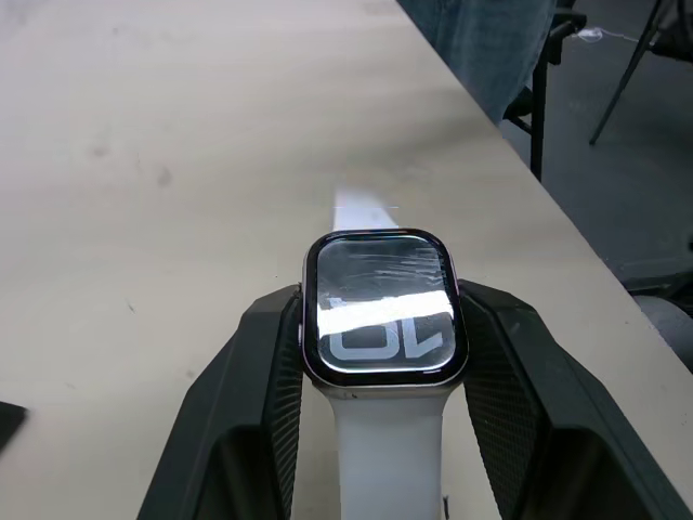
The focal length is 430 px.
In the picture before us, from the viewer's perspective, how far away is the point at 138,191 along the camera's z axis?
0.789 ft

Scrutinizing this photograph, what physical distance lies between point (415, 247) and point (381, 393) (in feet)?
0.115

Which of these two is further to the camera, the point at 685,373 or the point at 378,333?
the point at 685,373

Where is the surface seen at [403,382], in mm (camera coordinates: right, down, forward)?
(11, 23, 78)

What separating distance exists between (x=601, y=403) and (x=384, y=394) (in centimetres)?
3.6

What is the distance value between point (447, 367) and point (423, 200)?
0.163 m

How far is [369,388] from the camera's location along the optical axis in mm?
79

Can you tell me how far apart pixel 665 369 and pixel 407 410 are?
13.7 centimetres

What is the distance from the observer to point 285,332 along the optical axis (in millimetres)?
79

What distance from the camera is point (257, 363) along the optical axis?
2.69 inches

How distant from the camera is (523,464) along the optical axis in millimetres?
64

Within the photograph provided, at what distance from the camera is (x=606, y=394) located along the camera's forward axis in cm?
6.1

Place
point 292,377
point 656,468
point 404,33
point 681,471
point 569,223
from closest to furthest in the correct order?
point 656,468, point 292,377, point 681,471, point 569,223, point 404,33

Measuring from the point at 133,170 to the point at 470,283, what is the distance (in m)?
0.228

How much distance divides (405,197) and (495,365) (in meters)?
0.167

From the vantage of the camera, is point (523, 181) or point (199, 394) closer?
point (199, 394)

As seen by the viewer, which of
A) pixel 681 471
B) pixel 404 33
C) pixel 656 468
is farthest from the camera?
pixel 404 33

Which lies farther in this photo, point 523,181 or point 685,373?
point 523,181

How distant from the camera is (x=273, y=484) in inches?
2.50

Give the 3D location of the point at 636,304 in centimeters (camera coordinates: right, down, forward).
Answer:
(12.8, 2.1, 18.3)

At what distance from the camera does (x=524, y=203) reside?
233 millimetres

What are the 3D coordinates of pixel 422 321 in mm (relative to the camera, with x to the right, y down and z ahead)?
(16, 13, 85)

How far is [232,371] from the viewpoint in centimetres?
6.7
